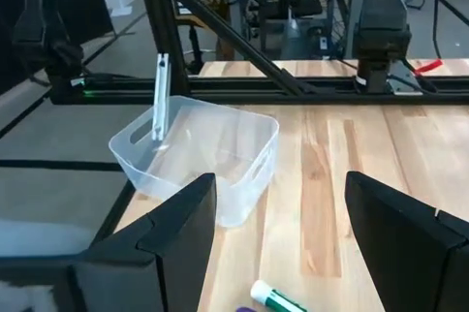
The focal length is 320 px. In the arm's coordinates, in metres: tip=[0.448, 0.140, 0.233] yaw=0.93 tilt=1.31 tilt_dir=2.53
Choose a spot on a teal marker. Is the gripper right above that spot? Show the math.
Teal marker: pixel (265, 294)
Spot straight below the gripper: below the image
Gap right in the image ≈ -0.030 m
Gap up in the image ≈ 0.079 m
Image right, in the arm's axes = (cos(yaw), sin(yaw)) = (cos(0.93), sin(0.93)) = (0.598, 0.802)
Image up, in the arm's axes = (-sin(yaw), cos(yaw)) = (-0.802, 0.598)
Move = gap right × image right + gap up × image up = -0.030 × (0.598, 0.802) + 0.079 × (-0.802, 0.598) = (-0.081, 0.023) m
Target = tip + move = (0.448, 0.140) + (-0.081, 0.023) = (0.367, 0.163) m
Distance to move = √((-0.081)² + 0.023²) = 0.084 m
Lined up (within 0.02 m)? 0.084 ≥ 0.02, so no
